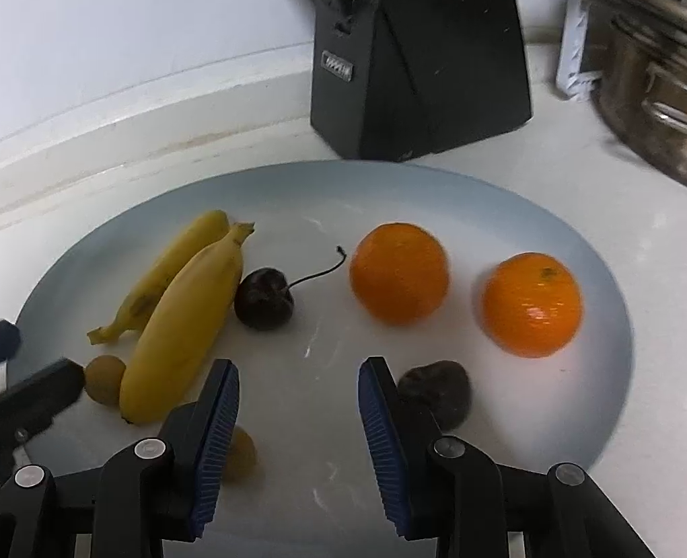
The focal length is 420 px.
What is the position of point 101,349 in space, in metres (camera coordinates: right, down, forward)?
(-0.124, 0.038, 0.186)

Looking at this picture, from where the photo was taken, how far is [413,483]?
73 mm

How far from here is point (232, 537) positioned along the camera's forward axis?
0.13m

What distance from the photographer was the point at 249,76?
1.002 feet

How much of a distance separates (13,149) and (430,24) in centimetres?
35.1

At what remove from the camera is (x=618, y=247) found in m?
0.23

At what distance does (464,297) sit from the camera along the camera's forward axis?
0.666ft

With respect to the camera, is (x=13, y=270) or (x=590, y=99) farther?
(x=590, y=99)

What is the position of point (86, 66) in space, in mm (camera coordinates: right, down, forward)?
(-200, -169, 251)

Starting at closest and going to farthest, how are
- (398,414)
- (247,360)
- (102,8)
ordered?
(398,414) → (247,360) → (102,8)

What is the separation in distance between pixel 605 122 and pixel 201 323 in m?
0.41

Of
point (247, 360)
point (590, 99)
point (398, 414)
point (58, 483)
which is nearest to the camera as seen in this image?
point (58, 483)

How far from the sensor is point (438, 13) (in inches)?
8.24

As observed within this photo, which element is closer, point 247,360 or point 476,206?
point 247,360

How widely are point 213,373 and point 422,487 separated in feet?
0.20

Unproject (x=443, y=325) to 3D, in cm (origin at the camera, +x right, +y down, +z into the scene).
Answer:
(4.7, 2.2, 19.3)

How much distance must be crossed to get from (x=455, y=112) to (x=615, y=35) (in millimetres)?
200

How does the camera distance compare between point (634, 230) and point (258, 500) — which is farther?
point (634, 230)

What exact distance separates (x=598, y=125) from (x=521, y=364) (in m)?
0.30

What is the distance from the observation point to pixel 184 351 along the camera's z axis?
6.45 inches

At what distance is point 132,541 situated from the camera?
0.05 meters

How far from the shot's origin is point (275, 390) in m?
0.17

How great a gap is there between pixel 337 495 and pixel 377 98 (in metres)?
0.22
